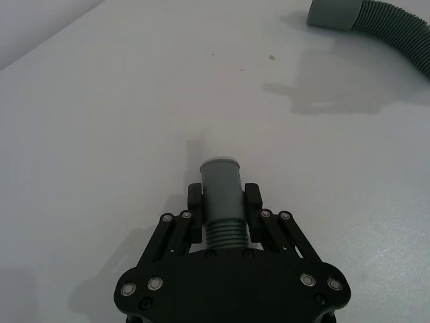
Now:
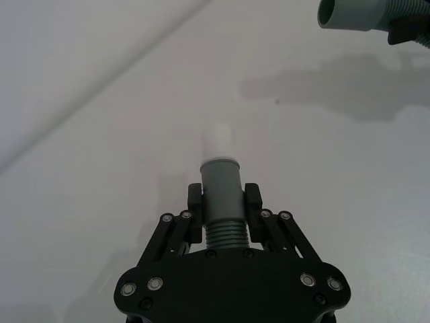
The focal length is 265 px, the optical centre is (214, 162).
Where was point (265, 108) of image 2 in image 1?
[259, 60]
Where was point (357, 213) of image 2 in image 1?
[358, 181]
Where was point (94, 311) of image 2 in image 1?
[42, 285]
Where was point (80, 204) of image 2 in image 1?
[30, 159]
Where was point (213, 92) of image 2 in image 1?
[200, 38]
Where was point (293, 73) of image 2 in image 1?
[293, 23]
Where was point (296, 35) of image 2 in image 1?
out of view
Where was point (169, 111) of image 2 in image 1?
[146, 56]
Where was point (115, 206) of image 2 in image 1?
[75, 162]
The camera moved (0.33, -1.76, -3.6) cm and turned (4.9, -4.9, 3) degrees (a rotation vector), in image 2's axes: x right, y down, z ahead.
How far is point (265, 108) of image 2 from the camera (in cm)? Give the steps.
Match in image 1: (259, 60)
Lens distortion: small
Without the rotation = (259, 60) rotated by (-4.9, 4.9, -3) degrees = (276, 81)
Disparity in y = 81 − 108 = -27 px
Pixels from centre = 81 − 162 = -81 px
Depth = (focal length × move down − pixels from centre × move ahead) / disparity = (265 × (-1.76) − (-81) × (-3.6)) / (-27) = (-466.4 − 291.6) / (-27) = -758 / (-27) = 28.1 cm
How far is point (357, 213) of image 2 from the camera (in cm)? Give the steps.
Match in image 1: (358, 181)
Lens distortion: small
Without the rotation = (358, 181) rotated by (-4.9, 4.9, -3) degrees = (392, 197)
Disparity in x = 392 − 357 = 35 px
Pixels from centre = 392 − 214 = 178 px
Depth = (focal length × move right − pixels from centre × move ahead) / disparity = (265 × 0.33 − 178 × (-3.6)) / 35 = (87.45 − (-640.8)) / 35 = 728.25 / 35 = 20.8 cm
